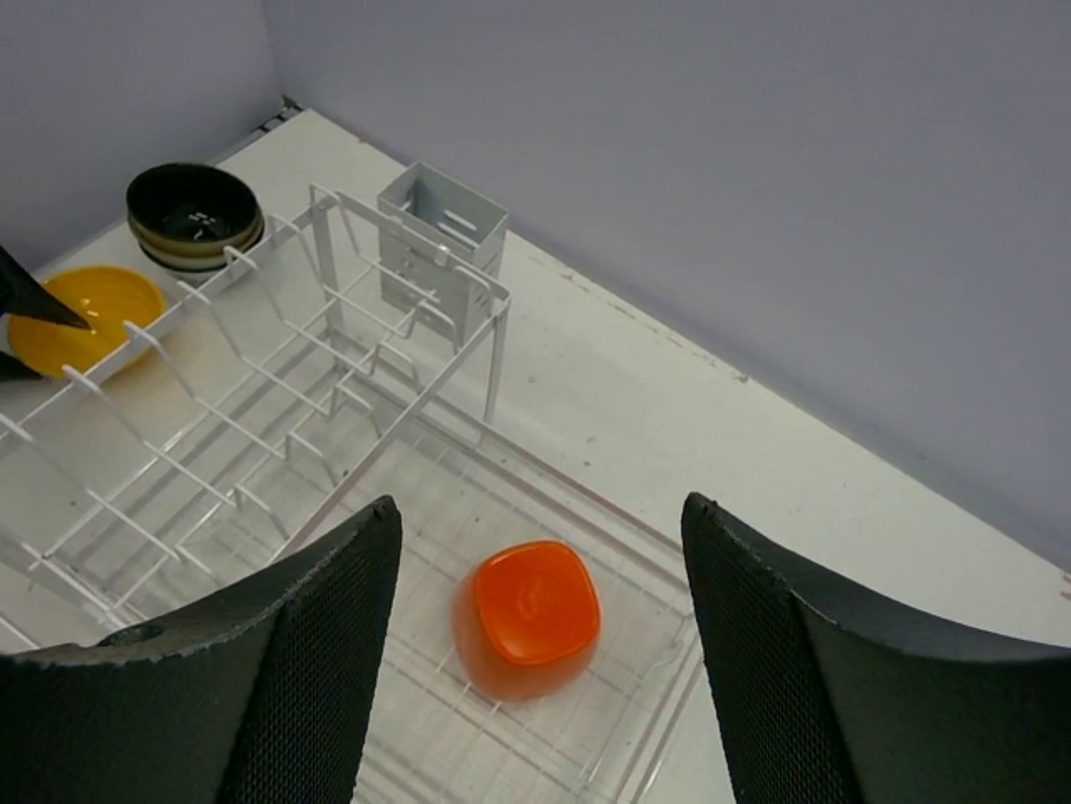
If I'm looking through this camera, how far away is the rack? Approx. 25.3 inches.
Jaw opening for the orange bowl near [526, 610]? Approx. 4.3 inches.
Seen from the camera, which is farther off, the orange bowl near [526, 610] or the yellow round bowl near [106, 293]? The yellow round bowl.
